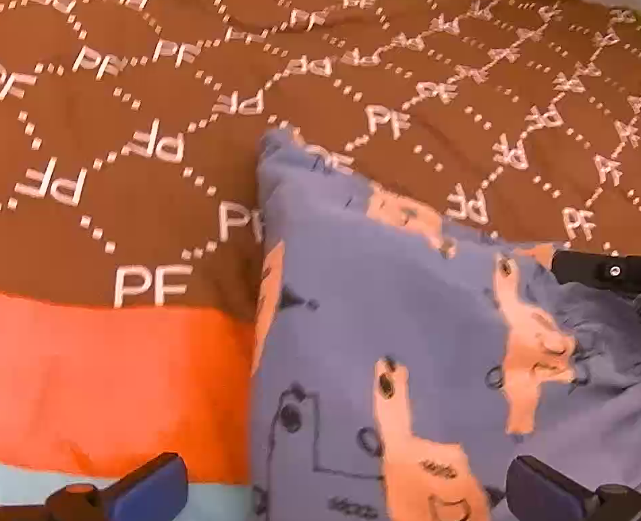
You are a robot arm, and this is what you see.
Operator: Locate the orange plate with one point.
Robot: Not visible
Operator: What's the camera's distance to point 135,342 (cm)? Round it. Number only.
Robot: 17
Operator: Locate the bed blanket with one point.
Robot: 3,154
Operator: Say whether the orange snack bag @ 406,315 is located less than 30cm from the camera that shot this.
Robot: No orange snack bag in this image
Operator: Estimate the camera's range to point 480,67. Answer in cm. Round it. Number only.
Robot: 43
